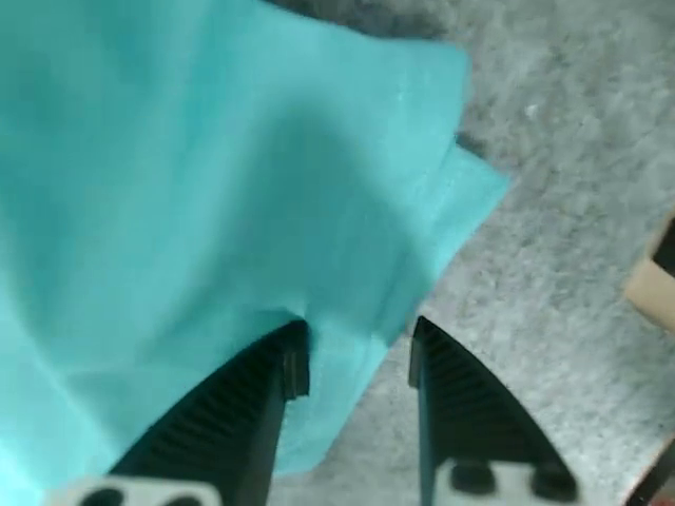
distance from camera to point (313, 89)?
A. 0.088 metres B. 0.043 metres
A. 0.088 metres
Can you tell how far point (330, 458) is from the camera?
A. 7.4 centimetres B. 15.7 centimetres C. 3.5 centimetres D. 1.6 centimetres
B. 15.7 centimetres
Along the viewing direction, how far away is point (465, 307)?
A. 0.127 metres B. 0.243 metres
A. 0.127 metres
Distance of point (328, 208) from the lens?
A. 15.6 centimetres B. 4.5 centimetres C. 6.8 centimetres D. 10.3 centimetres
D. 10.3 centimetres
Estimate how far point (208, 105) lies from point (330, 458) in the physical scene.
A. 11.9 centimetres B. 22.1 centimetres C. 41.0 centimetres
A. 11.9 centimetres
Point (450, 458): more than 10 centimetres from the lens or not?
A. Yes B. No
B. No
